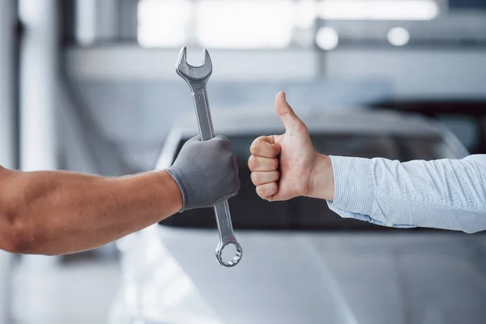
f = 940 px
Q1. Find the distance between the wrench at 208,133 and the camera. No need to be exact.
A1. 1.2 m

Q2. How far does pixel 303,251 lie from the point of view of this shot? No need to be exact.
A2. 1.6 m

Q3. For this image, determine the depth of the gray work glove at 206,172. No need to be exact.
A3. 1.2 m

